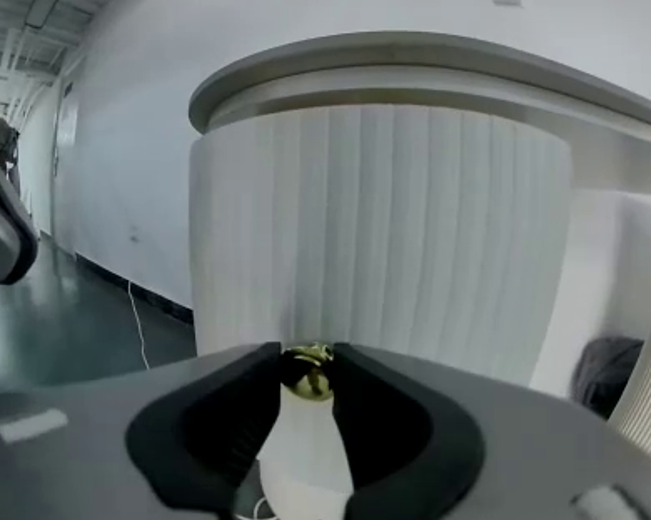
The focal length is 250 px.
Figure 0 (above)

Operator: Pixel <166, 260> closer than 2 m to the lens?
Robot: yes
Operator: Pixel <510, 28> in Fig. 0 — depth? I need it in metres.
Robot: Pixel <510, 28> in Fig. 0 sits about 0.460 m away.
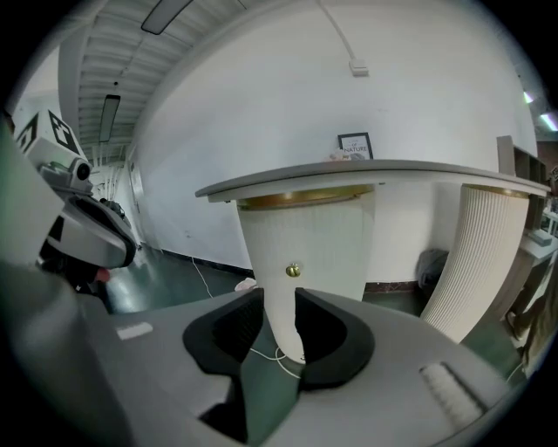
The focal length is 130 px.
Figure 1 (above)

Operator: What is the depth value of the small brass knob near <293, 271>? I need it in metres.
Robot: Its depth is about 0.229 m.
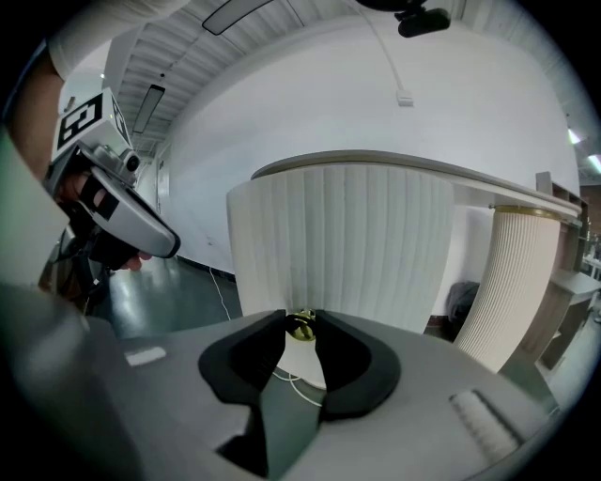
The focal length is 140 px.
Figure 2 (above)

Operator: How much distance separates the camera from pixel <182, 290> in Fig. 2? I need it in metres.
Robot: It's roughly 1.189 m from the lens.
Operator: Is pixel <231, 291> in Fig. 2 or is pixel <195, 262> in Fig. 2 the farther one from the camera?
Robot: Pixel <195, 262> in Fig. 2.
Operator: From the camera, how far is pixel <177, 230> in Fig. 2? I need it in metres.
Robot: Maybe 1.824 m.
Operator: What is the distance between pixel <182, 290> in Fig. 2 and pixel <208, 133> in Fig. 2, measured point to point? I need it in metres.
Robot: It's about 1.710 m.
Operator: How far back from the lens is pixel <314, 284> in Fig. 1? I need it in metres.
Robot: 0.239 m, roughly.
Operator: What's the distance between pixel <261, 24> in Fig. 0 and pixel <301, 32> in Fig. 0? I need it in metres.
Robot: Approximately 0.215 m.
